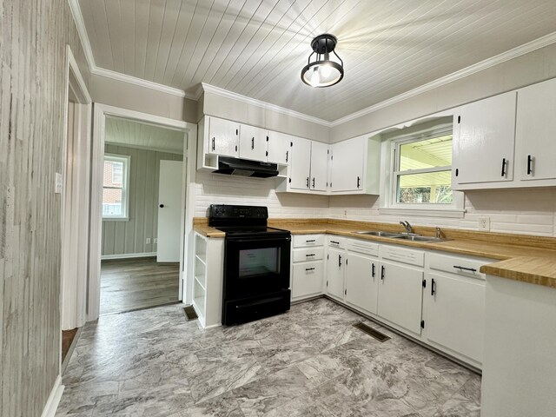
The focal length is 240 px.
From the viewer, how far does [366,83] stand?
2.46m

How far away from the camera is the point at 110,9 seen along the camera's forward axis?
1.60 meters

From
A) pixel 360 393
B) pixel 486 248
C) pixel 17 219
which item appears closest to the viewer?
pixel 17 219

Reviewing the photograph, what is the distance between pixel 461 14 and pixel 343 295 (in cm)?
258

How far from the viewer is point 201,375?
1619 millimetres

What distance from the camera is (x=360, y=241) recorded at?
2541mm

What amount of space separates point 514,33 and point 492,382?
2221 mm

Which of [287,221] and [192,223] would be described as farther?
[287,221]

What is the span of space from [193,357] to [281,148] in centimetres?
238

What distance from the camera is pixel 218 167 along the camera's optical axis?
102 inches

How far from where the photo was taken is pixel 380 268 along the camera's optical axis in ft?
7.63

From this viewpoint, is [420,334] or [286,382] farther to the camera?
[420,334]

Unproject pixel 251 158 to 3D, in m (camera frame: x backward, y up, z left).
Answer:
(-2.84, 0.59, 0.31)

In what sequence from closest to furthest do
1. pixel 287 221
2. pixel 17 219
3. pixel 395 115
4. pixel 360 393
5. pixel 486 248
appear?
pixel 17 219, pixel 360 393, pixel 486 248, pixel 395 115, pixel 287 221

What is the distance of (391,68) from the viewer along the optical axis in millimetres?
2172

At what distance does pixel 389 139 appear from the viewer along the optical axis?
3111 millimetres

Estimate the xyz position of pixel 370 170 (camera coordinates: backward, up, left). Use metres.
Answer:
(-3.07, 0.48, -1.18)

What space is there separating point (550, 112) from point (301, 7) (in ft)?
6.18

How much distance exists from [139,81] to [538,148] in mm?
3524

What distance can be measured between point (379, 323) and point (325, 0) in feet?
8.83

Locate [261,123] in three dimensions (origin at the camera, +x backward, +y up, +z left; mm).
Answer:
(-2938, 1038, 197)

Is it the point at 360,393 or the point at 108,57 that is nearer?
the point at 360,393

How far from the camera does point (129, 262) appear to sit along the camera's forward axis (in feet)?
14.7
